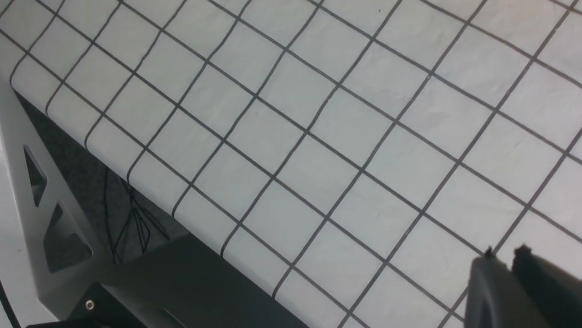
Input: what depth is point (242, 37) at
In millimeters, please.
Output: Approximately 387mm.
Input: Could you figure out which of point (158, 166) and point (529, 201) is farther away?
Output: Point (158, 166).
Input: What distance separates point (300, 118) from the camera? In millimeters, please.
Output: Approximately 362mm.
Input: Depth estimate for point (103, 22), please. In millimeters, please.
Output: Approximately 426mm.
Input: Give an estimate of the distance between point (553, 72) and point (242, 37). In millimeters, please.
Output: Approximately 213mm.
